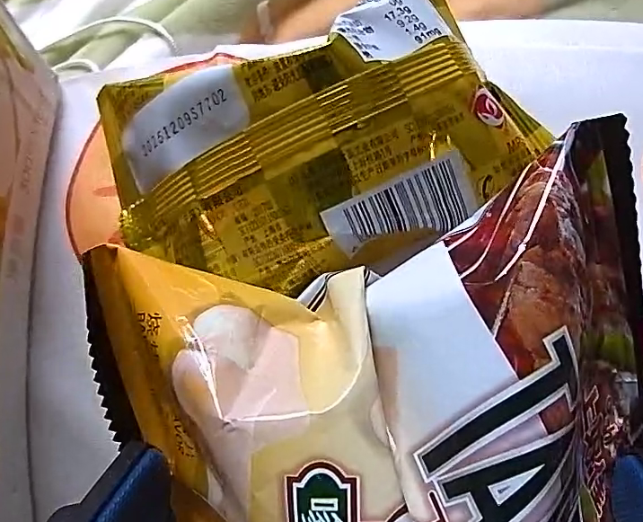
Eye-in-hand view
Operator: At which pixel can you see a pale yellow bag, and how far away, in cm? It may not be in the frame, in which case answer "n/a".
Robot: (267, 429), 9 cm
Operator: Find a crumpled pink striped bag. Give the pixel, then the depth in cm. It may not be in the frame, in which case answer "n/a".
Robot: n/a
